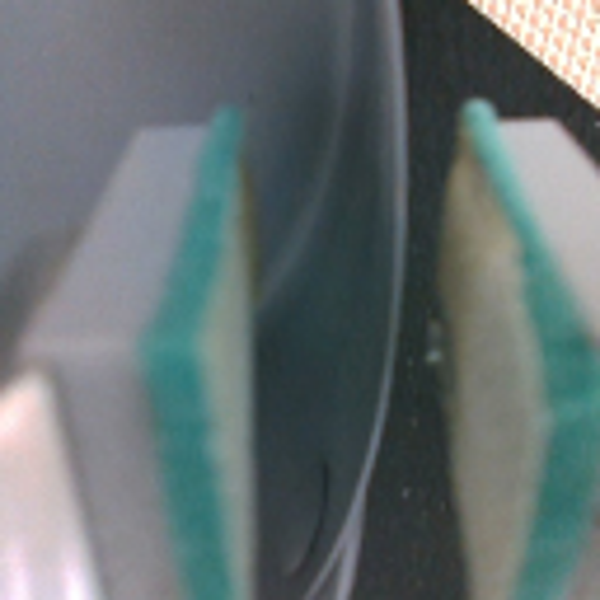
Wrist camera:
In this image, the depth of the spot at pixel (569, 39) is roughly 3.7 in.
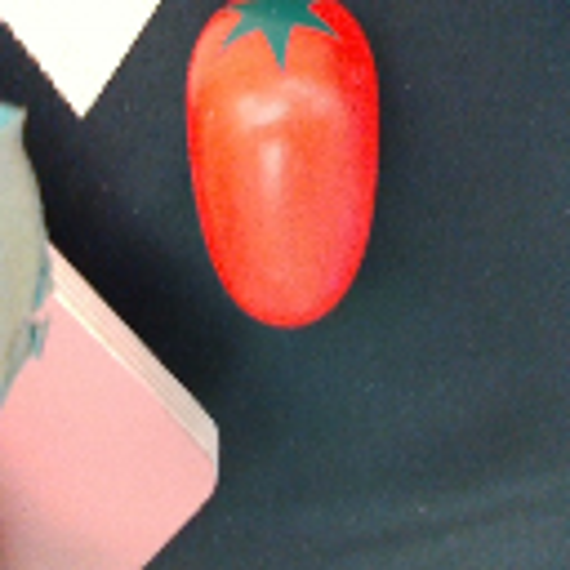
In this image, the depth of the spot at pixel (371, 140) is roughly 4.9 in.
